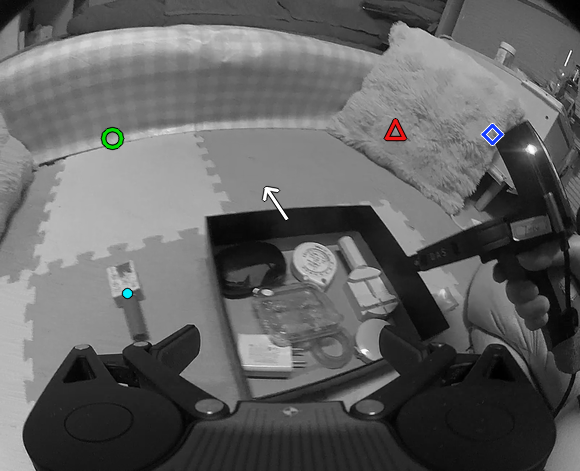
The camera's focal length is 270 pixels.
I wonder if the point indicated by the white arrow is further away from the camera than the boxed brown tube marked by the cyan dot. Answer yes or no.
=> Yes
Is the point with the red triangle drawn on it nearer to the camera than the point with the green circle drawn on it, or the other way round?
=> The point with the green circle drawn on it
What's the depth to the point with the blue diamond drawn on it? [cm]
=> About 42.1 centimetres
